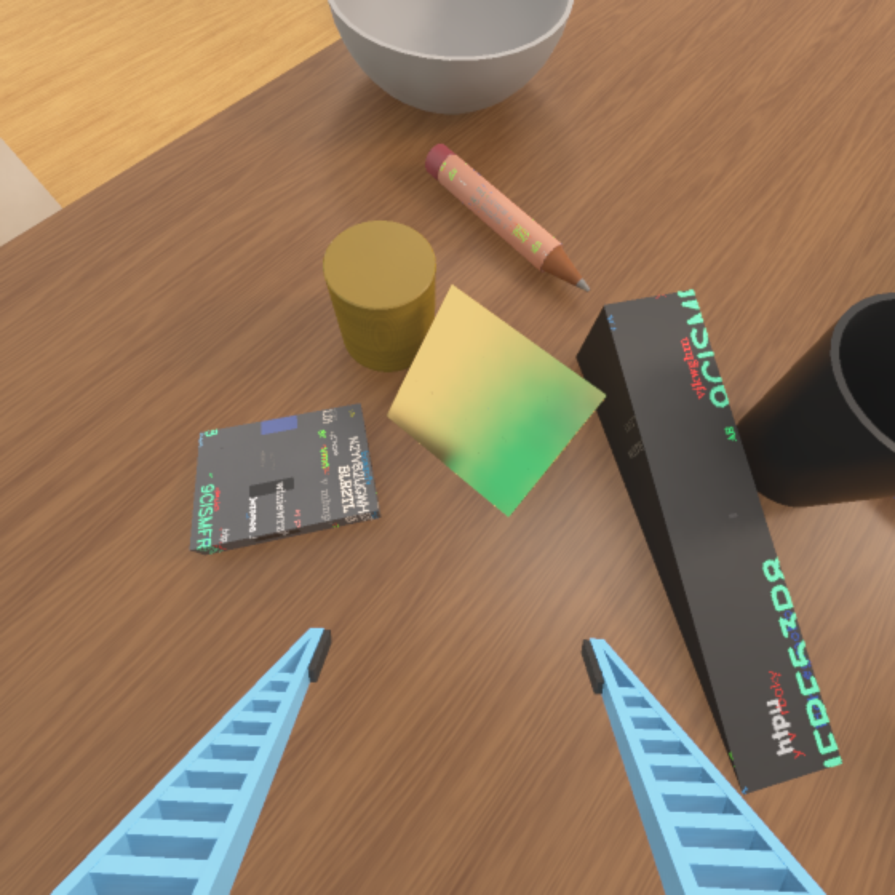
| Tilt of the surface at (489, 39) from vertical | 55 degrees |
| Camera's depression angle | 69 degrees |
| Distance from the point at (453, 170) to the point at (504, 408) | 165 millimetres |
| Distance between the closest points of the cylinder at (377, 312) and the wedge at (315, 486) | 20 millimetres |
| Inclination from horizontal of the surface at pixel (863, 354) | 81 degrees |
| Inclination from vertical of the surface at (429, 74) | 12 degrees |
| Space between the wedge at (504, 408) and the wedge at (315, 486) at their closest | 11 millimetres |
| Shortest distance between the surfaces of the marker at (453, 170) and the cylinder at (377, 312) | 65 millimetres |
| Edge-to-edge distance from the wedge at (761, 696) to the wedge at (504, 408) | 22 millimetres |
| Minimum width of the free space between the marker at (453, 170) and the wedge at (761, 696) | 33 millimetres |
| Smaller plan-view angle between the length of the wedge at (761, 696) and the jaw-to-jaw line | 75 degrees |
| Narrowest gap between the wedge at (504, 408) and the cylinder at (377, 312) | 8 millimetres |
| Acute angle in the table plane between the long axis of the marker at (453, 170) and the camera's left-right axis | 49 degrees |
